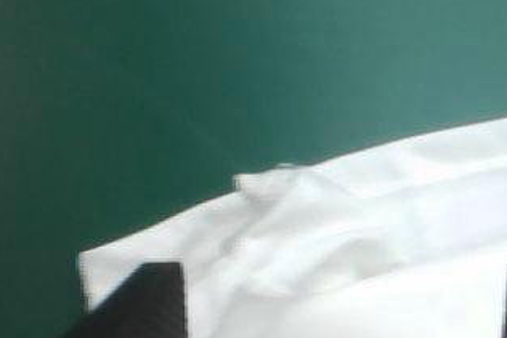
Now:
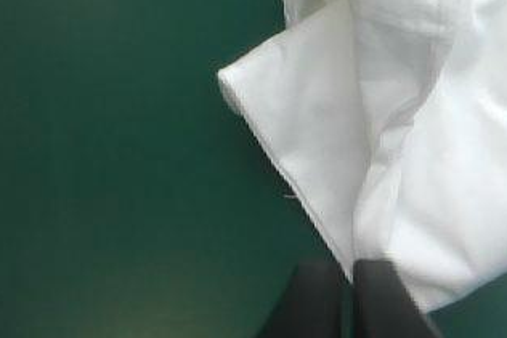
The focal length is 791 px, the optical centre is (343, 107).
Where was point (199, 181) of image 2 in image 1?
out of view
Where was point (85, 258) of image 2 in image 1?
out of view
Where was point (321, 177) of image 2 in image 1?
out of view
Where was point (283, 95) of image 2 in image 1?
out of view
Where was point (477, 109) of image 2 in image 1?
out of view
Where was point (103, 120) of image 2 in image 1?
out of view
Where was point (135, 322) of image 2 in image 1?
out of view
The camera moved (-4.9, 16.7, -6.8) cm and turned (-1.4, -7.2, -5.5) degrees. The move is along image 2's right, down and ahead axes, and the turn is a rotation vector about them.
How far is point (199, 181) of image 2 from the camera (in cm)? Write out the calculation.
In image 1: out of view, so can't triangulate
Depth ≈ 34.8 cm
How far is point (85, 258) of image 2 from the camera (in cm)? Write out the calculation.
In image 1: out of view, so can't triangulate
Depth ≈ 34.8 cm
